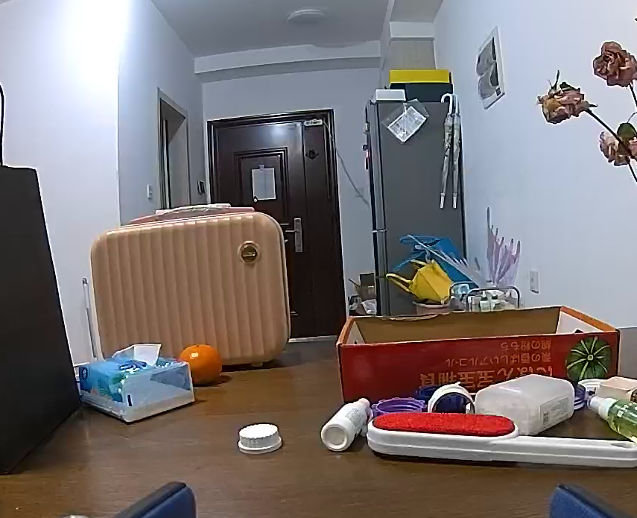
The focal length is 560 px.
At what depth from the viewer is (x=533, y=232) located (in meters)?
2.159

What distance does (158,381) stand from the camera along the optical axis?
629mm

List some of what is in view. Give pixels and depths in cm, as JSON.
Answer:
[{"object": "white cap", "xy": [260, 438], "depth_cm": 48.4}, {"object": "tissue box", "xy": [139, 378], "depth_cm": 61.2}, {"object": "translucent white case", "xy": [527, 402], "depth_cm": 45.3}, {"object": "pink suitcase", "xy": [191, 293], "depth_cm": 82.0}, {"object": "small white bottle", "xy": [344, 425], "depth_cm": 47.1}, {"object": "red cardboard box", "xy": [478, 356], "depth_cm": 58.1}]

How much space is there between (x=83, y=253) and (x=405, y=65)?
2584 millimetres

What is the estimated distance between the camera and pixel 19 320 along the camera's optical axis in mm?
557

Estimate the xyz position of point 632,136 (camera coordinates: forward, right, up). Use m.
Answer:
(0.755, 0.477, 0.208)

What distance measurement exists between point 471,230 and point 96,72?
2.388 meters

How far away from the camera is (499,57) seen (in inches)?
93.70

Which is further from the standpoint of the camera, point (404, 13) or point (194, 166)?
point (194, 166)

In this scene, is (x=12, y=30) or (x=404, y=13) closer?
(x=12, y=30)

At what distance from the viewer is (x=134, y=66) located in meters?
3.216

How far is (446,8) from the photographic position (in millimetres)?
3346

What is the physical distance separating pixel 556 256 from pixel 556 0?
95.1 centimetres

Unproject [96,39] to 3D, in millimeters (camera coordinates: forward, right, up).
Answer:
(2930, -1315, 1331)

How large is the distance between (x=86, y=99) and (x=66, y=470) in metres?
2.934

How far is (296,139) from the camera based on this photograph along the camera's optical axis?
509.0cm

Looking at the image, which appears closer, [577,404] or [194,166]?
[577,404]

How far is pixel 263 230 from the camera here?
82.2cm
